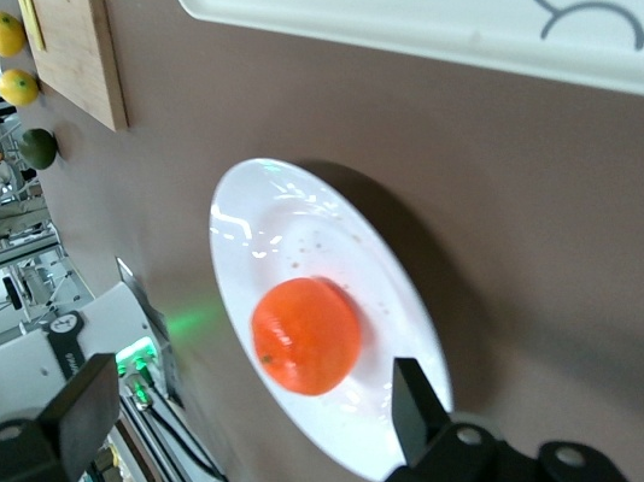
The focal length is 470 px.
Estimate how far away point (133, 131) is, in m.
0.541
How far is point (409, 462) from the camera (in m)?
0.125
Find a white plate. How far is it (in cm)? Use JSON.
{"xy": [282, 225], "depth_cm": 32.7}
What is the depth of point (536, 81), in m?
0.176
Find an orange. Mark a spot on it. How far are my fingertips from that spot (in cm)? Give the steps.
Where the fingertips would meet: pixel (259, 366), depth ~ 16.4 cm
Orange: pixel (306, 330), depth ~ 27.7 cm
Ahead = object depth - fingertip depth = 27.7 - 16.4 = 11.3 cm
Right of the fingertips ~ 2.1 cm
Down from the fingertips ~ 2.0 cm
Straight-line distance = sqrt(ahead**2 + right**2 + down**2) = sqrt(11.3**2 + 2.1**2 + 2.0**2) = 11.7 cm
